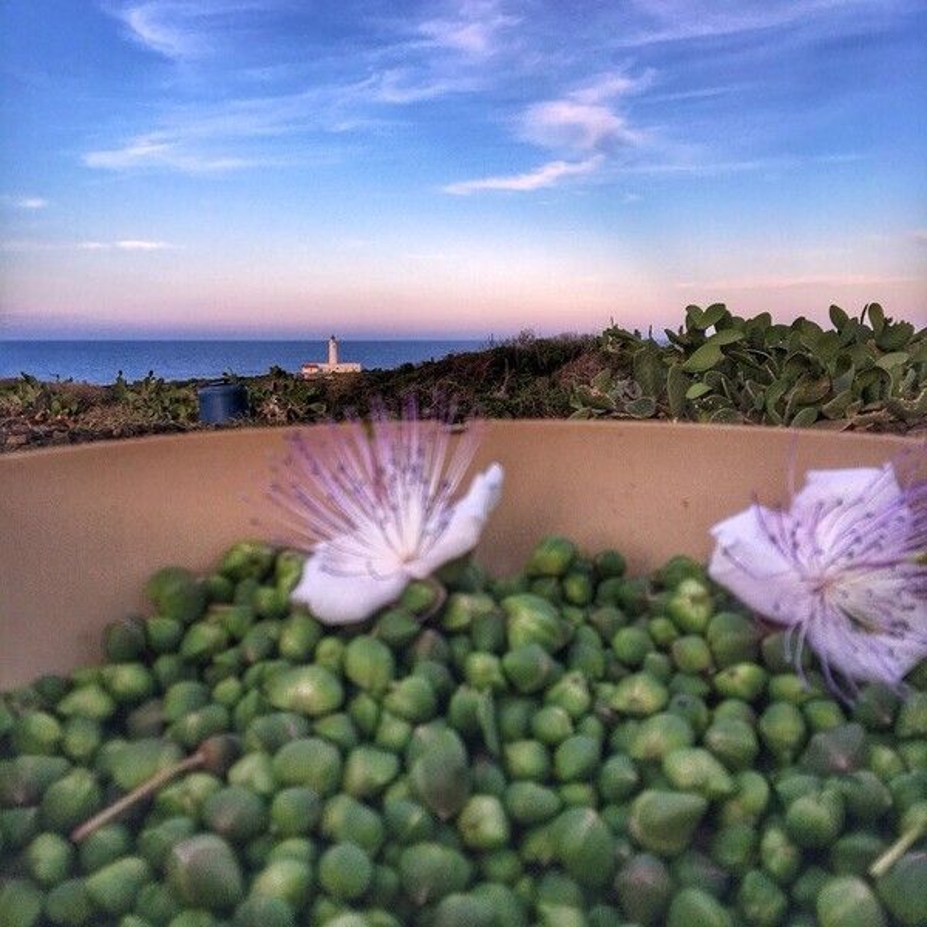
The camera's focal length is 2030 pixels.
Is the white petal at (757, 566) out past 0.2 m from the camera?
yes
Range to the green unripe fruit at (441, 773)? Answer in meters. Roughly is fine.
0.29 m
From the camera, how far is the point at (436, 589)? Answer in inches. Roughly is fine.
12 in
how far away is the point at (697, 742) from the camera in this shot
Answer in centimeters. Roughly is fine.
30 cm
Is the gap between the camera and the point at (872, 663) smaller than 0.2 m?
no
